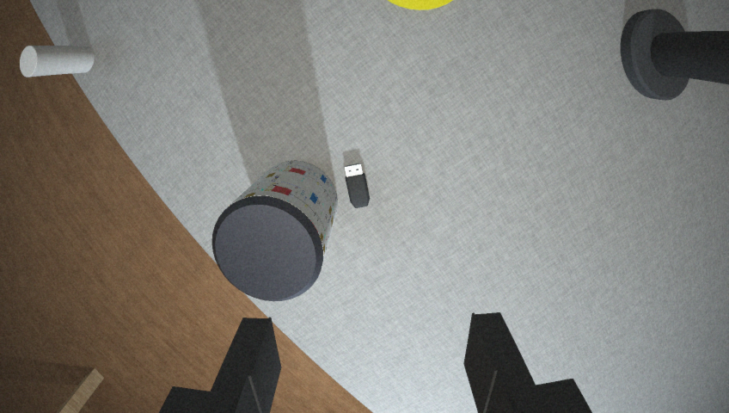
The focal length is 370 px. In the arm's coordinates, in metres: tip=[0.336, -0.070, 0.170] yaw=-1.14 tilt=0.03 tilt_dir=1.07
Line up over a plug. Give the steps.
Plug: pixel (357, 186)
Going straight down, the gripper lands at: (373, 179)
Error right in the picture ≈ -0.014 m
Error up in the picture ≈ -0.004 m
Picture right, in the arm's axes = (cos(yaw), sin(yaw)) = (cos(-1.14), sin(-1.14)) = (0.418, -0.909)
Picture up, in the arm's axes = (-sin(yaw), cos(yaw)) = (0.909, 0.418)
Move = error right × picture right + error up × picture up = -0.014 × (0.418, -0.909) + (-0.004) × (0.909, 0.418) = (-0.009, 0.011) m
Target = tip + move = (0.336, -0.070) + (-0.009, 0.011) = (0.327, -0.059) m
Distance to move = √((-0.009)² + 0.011²) = 0.014 m
Lined up before moving (within 0.02 m)? 0.014 < 0.02, so yes
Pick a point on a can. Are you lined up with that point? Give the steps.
Can: pixel (277, 232)
Going straight down, the gripper lands at: (373, 179)
Error right in the picture ≈ -0.058 m
Error up in the picture ≈ -0.003 m
Picture right, in the arm's axes = (cos(yaw), sin(yaw)) = (cos(-1.14), sin(-1.14)) = (0.418, -0.909)
Picture up, in the arm's axes = (-sin(yaw), cos(yaw)) = (0.909, 0.418)
Move = error right × picture right + error up × picture up = -0.058 × (0.418, -0.909) + (-0.003) × (0.909, 0.418) = (-0.027, 0.051) m
Target = tip + move = (0.336, -0.070) + (-0.027, 0.051) = (0.309, -0.019) m
Distance to move = √((-0.027)² + 0.051²) = 0.058 m
Lined up (within 0.02 m)? 0.058 ≥ 0.02, so no
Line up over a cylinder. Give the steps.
Cylinder: pixel (55, 60)
Going straight down, the gripper lands at: (373, 179)
Error right in the picture ≈ -0.275 m
Error up in the picture ≈ 0.135 m
Picture right, in the arm's axes = (cos(yaw), sin(yaw)) = (cos(-1.14), sin(-1.14)) = (0.418, -0.909)
Picture up, in the arm's axes = (-sin(yaw), cos(yaw)) = (0.909, 0.418)
Move = error right × picture right + error up × picture up = -0.275 × (0.418, -0.909) + 0.135 × (0.909, 0.418) = (0.008, 0.306) m
Target = tip + move = (0.336, -0.070) + (0.008, 0.306) = (0.344, 0.236) m
Distance to move = √(0.008² + 0.306²) = 0.306 m
Lined up before moving (within 0.02 m)? 0.306 ≥ 0.02, so no
